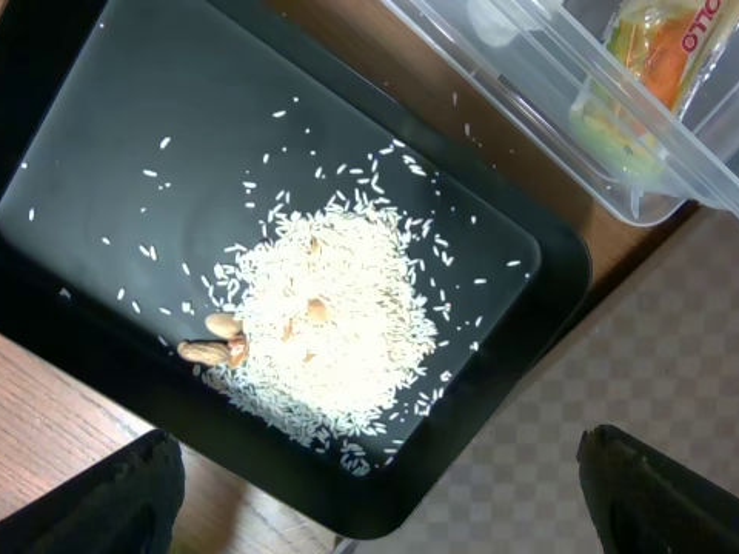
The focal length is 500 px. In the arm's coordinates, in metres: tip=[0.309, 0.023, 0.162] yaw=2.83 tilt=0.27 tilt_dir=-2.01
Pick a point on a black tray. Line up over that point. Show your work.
Black tray: at (191, 66)
Where the gripper would land: (364, 283)
Error right in the image ≈ -0.085 m
Error up in the image ≈ 0.106 m
Image right, in the arm's axes = (cos(yaw), sin(yaw)) = (cos(2.83), sin(2.83)) = (-0.952, 0.307)
Image up, in the arm's axes = (-sin(yaw), cos(yaw)) = (-0.307, -0.952)
Move = error right × image right + error up × image up = -0.085 × (-0.952, 0.307) + 0.106 × (-0.307, -0.952) = (0.048, -0.127) m
Goal = tip + move = (0.309, 0.023) + (0.048, -0.127) = (0.357, -0.104) m
Distance to move = √(0.048² + (-0.127)²) = 0.136 m
Lined up before moving (within 0.02 m)? 0.136 ≥ 0.02, so no
